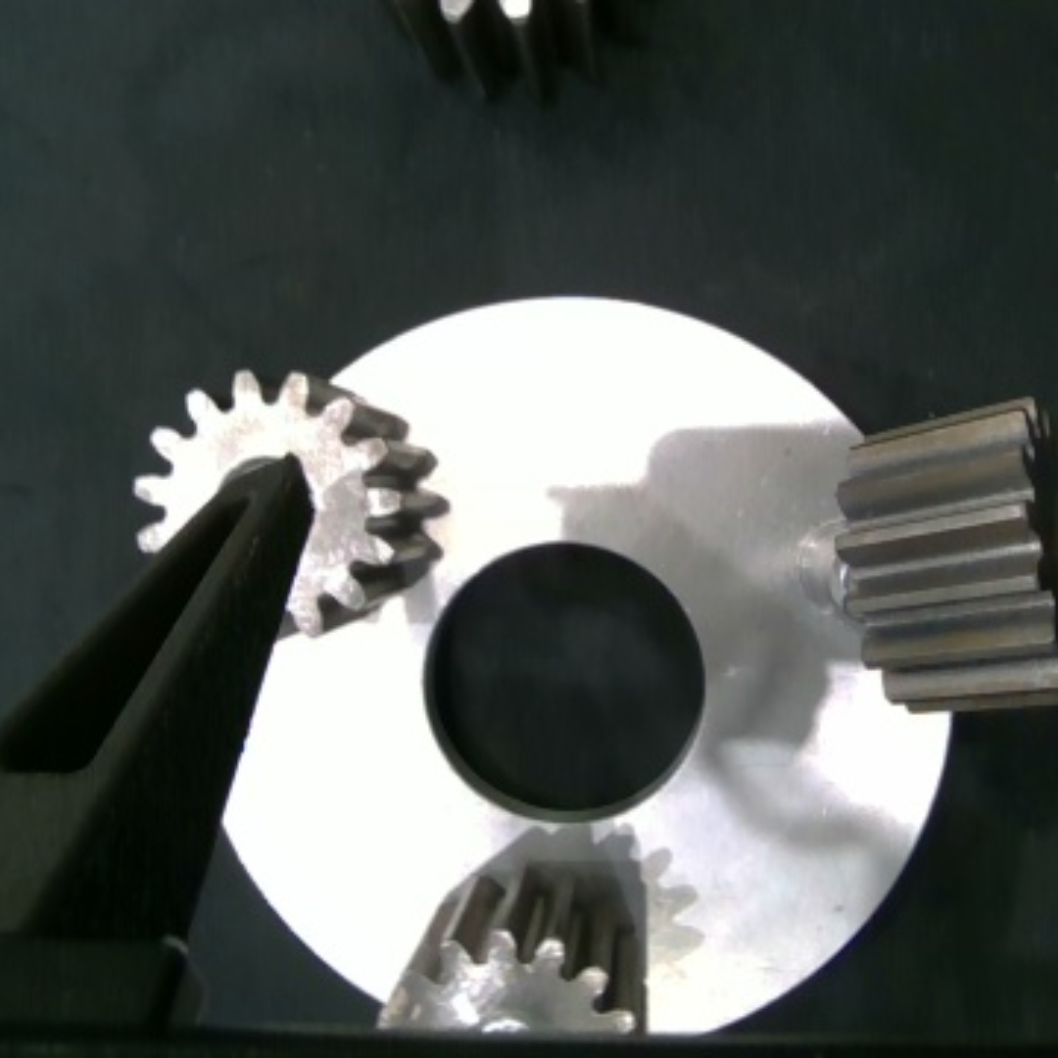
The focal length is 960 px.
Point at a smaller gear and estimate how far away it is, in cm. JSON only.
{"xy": [524, 965], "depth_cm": 14.6}
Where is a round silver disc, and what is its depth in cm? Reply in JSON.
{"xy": [621, 430], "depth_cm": 17.0}
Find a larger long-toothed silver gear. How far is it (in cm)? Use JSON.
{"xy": [368, 556], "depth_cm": 14.4}
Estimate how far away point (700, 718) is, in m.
0.172
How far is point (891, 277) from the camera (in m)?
0.173
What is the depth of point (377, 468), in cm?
14.6
